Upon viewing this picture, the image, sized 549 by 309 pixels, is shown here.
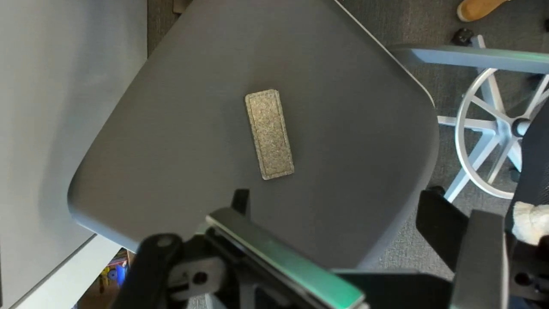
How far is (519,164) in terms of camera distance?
1.060m

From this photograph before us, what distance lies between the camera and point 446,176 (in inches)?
49.25

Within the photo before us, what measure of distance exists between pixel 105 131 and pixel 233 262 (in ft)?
1.532

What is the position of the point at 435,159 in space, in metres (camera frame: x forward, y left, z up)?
(0.502, -0.255, -0.005)

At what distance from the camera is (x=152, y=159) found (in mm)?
471

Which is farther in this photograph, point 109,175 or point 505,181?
point 505,181

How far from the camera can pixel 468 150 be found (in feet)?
4.002

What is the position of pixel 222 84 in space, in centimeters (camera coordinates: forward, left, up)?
(46.1, 7.7, 10.5)

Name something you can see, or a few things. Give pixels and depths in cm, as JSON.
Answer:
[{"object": "chair seat", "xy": [192, 128], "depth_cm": 46.7}]

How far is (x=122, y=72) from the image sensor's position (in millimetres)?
905

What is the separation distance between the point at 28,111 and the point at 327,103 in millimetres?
472

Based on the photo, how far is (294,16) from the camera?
0.450 meters

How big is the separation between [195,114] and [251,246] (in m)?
0.397

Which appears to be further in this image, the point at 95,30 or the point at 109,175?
the point at 95,30

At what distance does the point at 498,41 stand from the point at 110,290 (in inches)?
64.75

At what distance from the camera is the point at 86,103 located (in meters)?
0.692

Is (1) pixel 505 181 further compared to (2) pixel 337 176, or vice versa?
(1) pixel 505 181

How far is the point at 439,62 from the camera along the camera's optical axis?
441 millimetres
